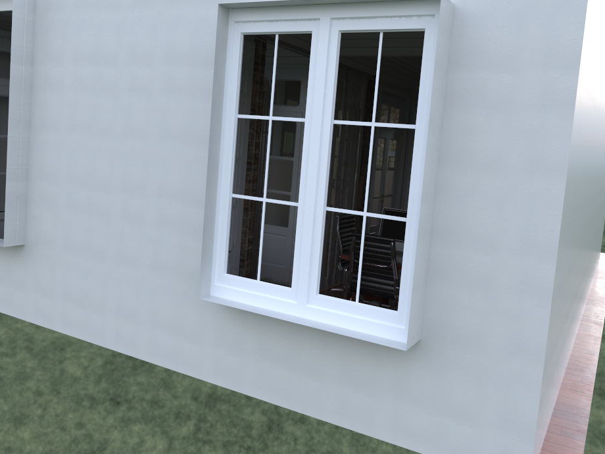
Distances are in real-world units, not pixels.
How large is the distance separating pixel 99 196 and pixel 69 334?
1271mm

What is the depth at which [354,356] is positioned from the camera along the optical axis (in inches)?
149

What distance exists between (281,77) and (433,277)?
14.4 feet

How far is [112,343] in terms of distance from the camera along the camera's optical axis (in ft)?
16.0

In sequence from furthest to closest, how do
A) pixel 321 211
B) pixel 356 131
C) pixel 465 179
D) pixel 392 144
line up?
pixel 392 144 > pixel 356 131 > pixel 321 211 > pixel 465 179

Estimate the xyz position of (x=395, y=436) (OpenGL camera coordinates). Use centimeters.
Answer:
(58, -130, -370)

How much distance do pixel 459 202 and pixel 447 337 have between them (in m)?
0.80

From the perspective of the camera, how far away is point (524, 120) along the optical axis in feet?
10.4

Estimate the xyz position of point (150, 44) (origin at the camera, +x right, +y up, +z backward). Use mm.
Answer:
(-1166, 1402, -4420)

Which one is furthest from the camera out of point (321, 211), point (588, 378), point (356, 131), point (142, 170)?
point (356, 131)

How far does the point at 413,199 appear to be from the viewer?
338 cm

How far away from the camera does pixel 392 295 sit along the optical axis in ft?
17.8

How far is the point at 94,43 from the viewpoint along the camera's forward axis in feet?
15.5

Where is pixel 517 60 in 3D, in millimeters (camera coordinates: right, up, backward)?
(1184, 912, -3142)

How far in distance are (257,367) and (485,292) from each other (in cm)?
171

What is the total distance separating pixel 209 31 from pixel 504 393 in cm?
307

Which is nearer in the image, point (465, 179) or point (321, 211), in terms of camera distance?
point (465, 179)

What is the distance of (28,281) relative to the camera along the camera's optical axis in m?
5.35

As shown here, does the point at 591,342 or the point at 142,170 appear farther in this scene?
the point at 591,342

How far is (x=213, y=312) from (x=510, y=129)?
244 cm

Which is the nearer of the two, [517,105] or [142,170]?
[517,105]

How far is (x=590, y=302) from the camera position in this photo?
7821 mm

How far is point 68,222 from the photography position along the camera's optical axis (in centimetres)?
502
